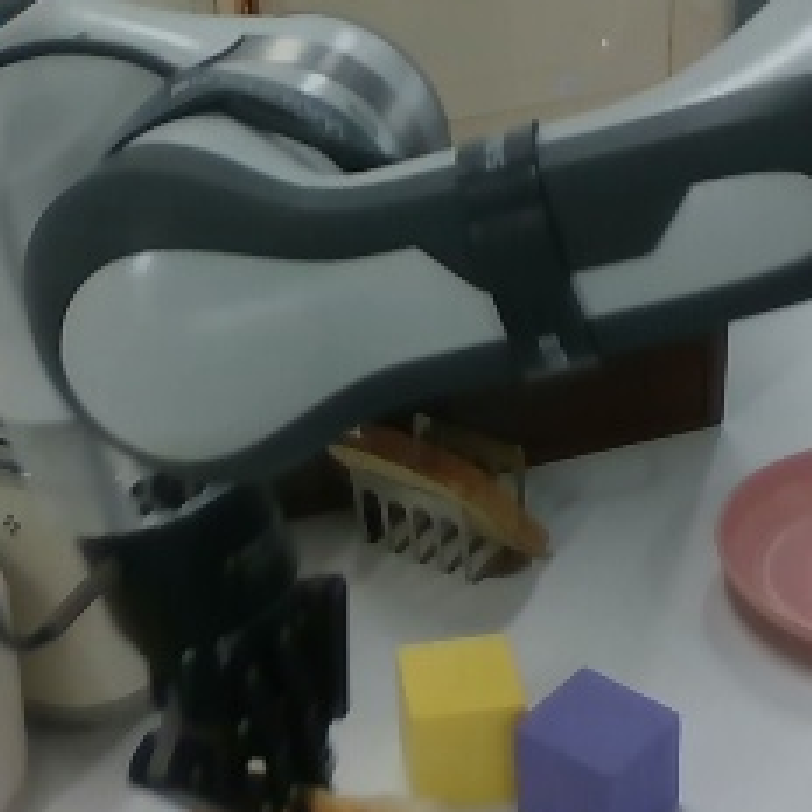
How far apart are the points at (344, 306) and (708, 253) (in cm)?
9.6
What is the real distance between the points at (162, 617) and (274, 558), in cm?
4.5
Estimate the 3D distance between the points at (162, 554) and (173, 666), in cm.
4.9
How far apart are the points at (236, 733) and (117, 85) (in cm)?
25.4
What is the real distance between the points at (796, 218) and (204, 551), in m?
0.272
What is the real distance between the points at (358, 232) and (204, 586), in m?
0.219
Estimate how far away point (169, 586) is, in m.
0.747
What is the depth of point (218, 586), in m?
0.750
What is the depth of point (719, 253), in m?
0.549
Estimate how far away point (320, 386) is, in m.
0.583
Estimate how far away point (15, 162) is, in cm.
67.1
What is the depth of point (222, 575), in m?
0.748
